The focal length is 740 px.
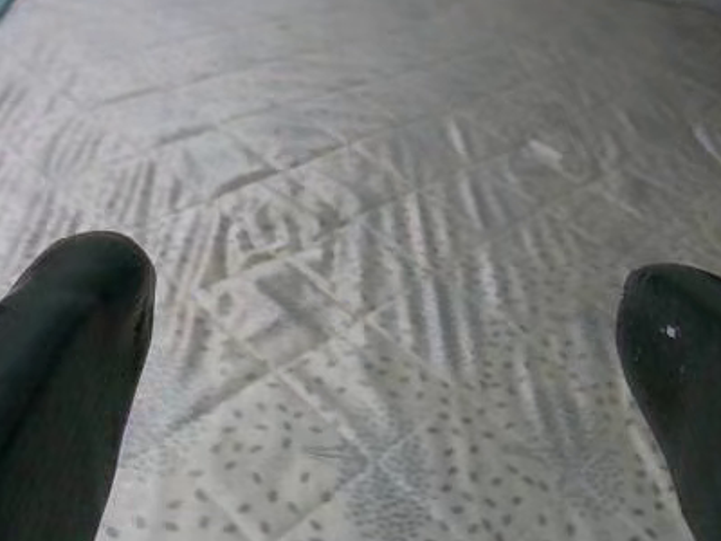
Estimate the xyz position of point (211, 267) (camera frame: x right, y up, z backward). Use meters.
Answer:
(-0.118, 0.002, -0.585)

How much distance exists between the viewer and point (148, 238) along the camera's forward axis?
0.595m

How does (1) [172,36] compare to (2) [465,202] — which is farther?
(1) [172,36]

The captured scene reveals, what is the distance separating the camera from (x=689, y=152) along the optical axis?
0.936 metres

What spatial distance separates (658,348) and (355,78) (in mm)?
832

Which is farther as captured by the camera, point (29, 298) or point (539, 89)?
point (539, 89)

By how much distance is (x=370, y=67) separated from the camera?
3.012 feet

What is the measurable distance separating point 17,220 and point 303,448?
299mm

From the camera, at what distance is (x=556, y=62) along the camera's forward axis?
1.055m

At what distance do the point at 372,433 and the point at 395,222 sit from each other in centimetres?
24.1

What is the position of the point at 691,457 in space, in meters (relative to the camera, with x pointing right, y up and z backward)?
(0.038, -0.022, -0.087)

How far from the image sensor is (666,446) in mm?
94

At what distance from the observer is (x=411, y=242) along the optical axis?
66.5 centimetres

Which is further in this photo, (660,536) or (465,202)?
(465,202)

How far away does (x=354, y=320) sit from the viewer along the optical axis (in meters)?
0.577

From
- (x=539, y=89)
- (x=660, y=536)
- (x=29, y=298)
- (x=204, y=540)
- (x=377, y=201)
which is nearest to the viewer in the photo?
(x=29, y=298)

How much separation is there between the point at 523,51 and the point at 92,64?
0.605 metres

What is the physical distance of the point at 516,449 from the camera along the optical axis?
0.515 metres

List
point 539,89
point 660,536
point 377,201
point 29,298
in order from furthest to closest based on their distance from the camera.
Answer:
point 539,89 → point 377,201 → point 660,536 → point 29,298

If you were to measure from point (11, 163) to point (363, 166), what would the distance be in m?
0.326

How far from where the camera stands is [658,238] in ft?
2.506

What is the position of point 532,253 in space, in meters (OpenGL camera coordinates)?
(0.160, 0.016, -0.694)

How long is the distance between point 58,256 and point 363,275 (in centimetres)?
53.3
